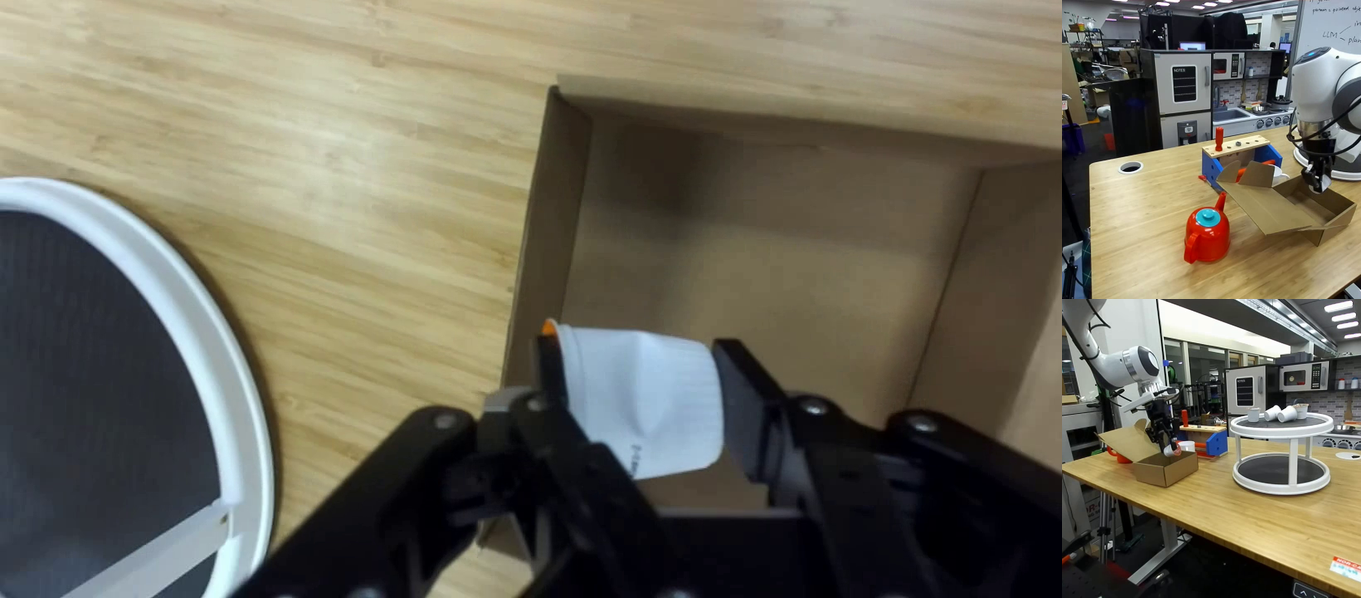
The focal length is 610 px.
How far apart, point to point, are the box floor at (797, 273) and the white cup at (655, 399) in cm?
12.1 centimeters
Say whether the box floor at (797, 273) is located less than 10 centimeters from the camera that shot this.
no
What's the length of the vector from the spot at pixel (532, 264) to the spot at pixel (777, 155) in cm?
10.9 centimeters
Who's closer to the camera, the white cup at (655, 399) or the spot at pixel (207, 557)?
the white cup at (655, 399)
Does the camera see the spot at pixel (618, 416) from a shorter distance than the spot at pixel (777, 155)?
yes
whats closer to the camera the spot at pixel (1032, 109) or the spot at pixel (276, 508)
the spot at pixel (1032, 109)
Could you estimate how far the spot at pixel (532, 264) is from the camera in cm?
21.2 centimeters
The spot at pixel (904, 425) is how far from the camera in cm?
11.8 centimeters
